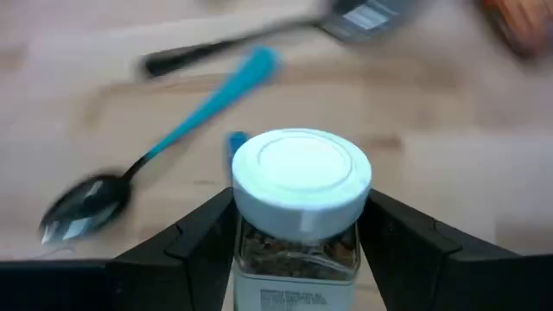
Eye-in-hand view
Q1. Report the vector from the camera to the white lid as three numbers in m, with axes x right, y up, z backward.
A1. [0.009, -0.006, -0.087]

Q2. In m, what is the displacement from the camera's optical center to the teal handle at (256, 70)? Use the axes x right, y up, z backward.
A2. [-0.012, 0.055, -0.186]

